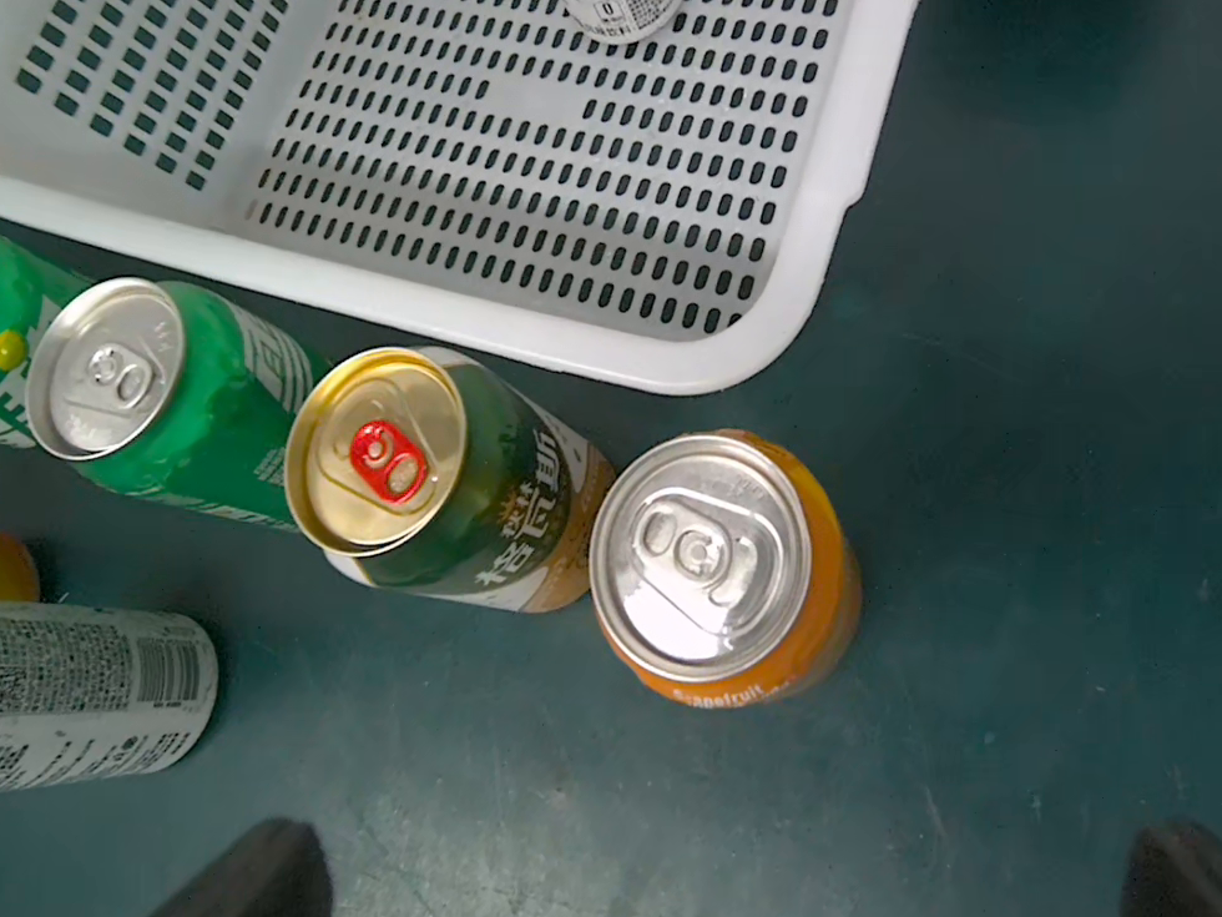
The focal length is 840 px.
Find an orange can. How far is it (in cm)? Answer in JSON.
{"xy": [728, 593], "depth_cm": 19.8}
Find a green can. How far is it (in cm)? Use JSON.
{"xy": [172, 386], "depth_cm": 25.0}
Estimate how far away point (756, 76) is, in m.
0.373
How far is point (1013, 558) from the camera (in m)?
0.299
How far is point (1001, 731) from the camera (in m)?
0.284
